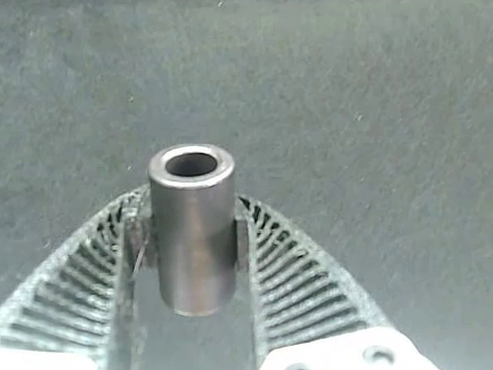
<question>Hey, how wide's the dark metal sleeve in centimetres?</question>
<answer>2.0 cm</answer>
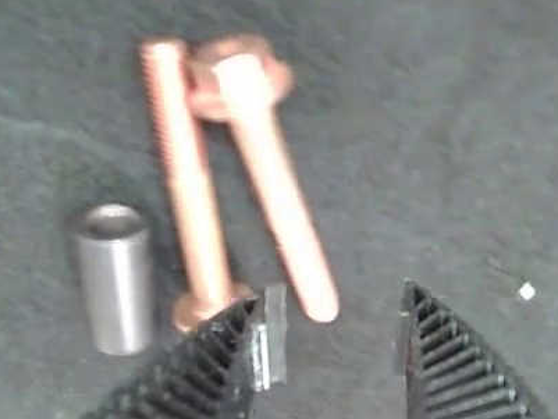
<question>Hey, how wide's the loose sleeve in centimetres?</question>
<answer>1.8 cm</answer>
